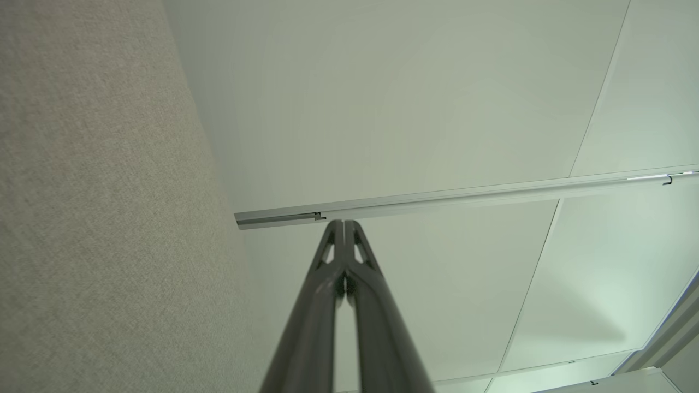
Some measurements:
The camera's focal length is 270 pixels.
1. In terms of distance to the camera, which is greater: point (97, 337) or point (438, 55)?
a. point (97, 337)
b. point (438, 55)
b.
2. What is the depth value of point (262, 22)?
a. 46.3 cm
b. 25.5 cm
a.
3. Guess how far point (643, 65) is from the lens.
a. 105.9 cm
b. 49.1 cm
b.
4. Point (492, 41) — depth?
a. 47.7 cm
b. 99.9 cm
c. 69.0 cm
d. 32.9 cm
a.
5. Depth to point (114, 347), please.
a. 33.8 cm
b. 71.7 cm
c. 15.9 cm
c.
